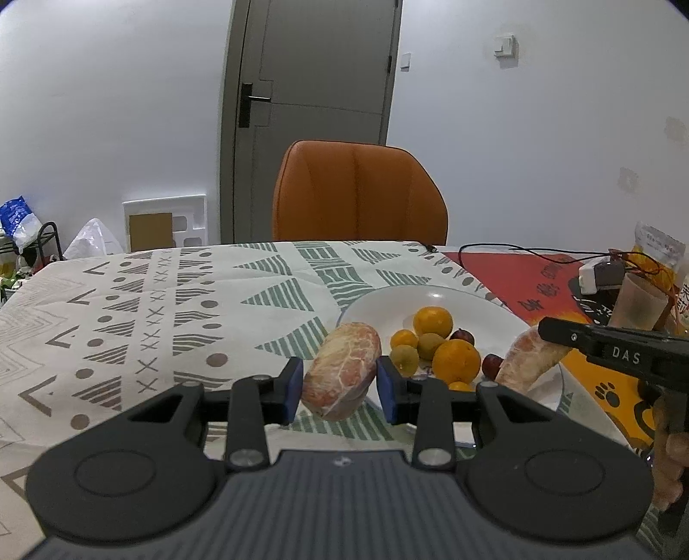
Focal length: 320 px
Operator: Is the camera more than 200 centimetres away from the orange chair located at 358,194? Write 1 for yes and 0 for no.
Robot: 0
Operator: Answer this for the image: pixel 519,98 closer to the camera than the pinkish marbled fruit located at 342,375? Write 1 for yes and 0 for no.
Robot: 0
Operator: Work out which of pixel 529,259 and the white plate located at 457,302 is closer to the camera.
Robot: The white plate located at 457,302
